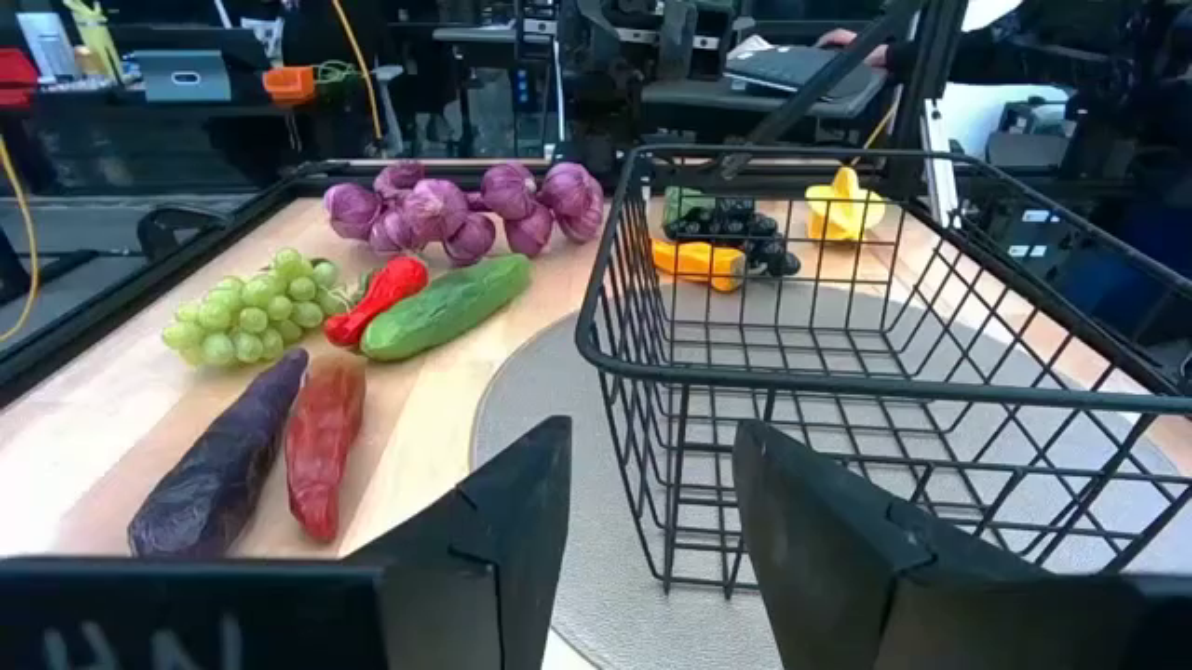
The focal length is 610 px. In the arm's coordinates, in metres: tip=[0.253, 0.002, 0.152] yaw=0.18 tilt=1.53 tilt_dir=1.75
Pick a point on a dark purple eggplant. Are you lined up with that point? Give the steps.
Dark purple eggplant: pixel (196, 509)
Where the gripper would land, going straight down: below the picture
Offset right in the picture: about -0.186 m
Offset up in the picture: about 0.114 m
Picture right, in the arm's axes = (cos(yaw), sin(yaw)) = (cos(0.18), sin(0.18)) = (0.984, 0.179)
Picture up, in the arm's axes = (-sin(yaw), cos(yaw)) = (-0.179, 0.984)
Move = offset right * picture right + offset up * picture up = -0.186 * (0.984, 0.179) + 0.114 * (-0.179, 0.984) = (-0.203, 0.079) m
Target = tip + move = (0.253, 0.002) + (-0.203, 0.079) = (0.050, 0.081) m
Length of the move = sqrt((-0.203)^2 + 0.079^2) = 0.218 m
Lined up (within 0.02 m)? 0.218 >= 0.02, so no
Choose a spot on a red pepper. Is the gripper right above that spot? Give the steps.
Red pepper: pixel (399, 280)
Where the gripper would land, going straight down: below the picture
Offset right in the picture: about -0.163 m
Offset up in the picture: about 0.335 m
Picture right, in the arm's axes = (cos(yaw), sin(yaw)) = (cos(0.18), sin(0.18)) = (0.984, 0.179)
Picture up, in the arm's axes = (-sin(yaw), cos(yaw)) = (-0.179, 0.984)
Move = offset right * picture right + offset up * picture up = -0.163 * (0.984, 0.179) + 0.335 * (-0.179, 0.984) = (-0.220, 0.300) m
Target = tip + move = (0.253, 0.002) + (-0.220, 0.300) = (0.033, 0.302) m
Length of the move = sqrt((-0.220)^2 + 0.300^2) = 0.372 m
Lined up (within 0.02 m)? 0.372 >= 0.02, so no
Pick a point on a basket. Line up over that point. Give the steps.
Basket: pixel (917, 354)
Where the gripper would land, going straight down: below the picture
Offset right in the picture: about 0.217 m
Offset up in the picture: about 0.305 m
Picture right, in the arm's axes = (cos(yaw), sin(yaw)) = (cos(0.18), sin(0.18)) = (0.984, 0.179)
Picture up, in the arm's axes = (-sin(yaw), cos(yaw)) = (-0.179, 0.984)
Move = offset right * picture right + offset up * picture up = 0.217 * (0.984, 0.179) + 0.305 * (-0.179, 0.984) = (0.159, 0.339) m
Target = tip + move = (0.253, 0.002) + (0.159, 0.339) = (0.412, 0.341) m
Length of the move = sqrt(0.159^2 + 0.339^2) = 0.374 m
Lined up before moving (within 0.02 m)? 0.374 >= 0.02, so no
